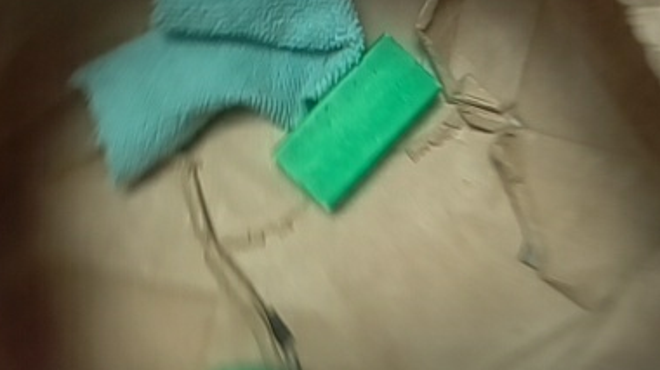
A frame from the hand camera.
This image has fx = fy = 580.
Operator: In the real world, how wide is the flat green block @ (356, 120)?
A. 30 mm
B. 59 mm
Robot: A. 30 mm
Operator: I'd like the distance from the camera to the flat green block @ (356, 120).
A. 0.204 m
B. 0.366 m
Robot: A. 0.204 m
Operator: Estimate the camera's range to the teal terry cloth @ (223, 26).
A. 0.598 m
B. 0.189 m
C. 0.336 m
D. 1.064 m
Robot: B. 0.189 m
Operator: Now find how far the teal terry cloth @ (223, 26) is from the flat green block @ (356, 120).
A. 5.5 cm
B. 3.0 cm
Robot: A. 5.5 cm
